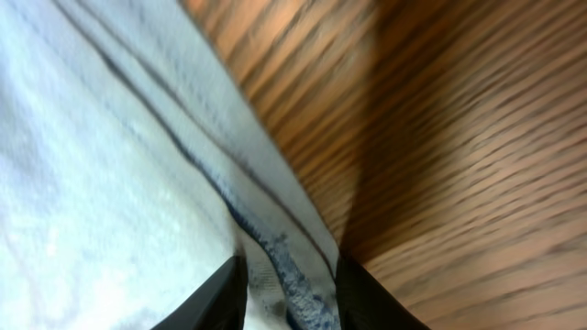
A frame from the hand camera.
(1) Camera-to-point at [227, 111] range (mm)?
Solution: 75 millimetres
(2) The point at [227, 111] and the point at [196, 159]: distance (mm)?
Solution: 19 millimetres
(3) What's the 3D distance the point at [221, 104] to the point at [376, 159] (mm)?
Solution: 41 millimetres
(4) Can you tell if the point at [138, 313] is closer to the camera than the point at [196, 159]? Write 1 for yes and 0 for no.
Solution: 0
